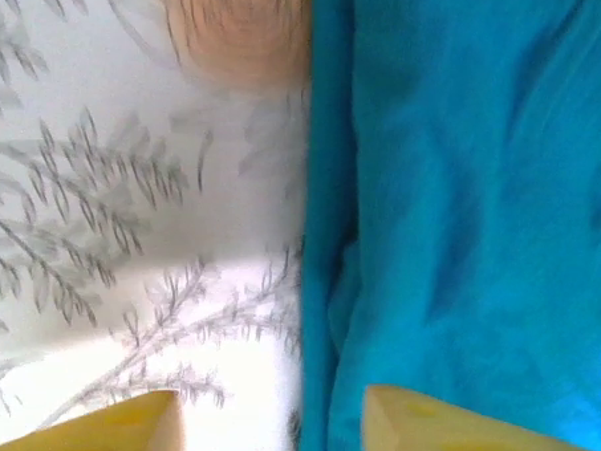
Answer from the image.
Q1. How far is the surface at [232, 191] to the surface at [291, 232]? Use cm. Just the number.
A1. 1.7

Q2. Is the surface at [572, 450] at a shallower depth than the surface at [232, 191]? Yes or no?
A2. yes

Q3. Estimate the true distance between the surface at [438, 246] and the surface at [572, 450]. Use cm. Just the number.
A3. 5.1

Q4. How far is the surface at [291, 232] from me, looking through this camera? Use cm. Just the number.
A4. 11.9

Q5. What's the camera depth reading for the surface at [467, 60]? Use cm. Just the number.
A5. 10.6

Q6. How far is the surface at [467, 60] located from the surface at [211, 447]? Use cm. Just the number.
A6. 10.6

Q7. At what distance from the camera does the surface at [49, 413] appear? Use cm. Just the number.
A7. 10.6

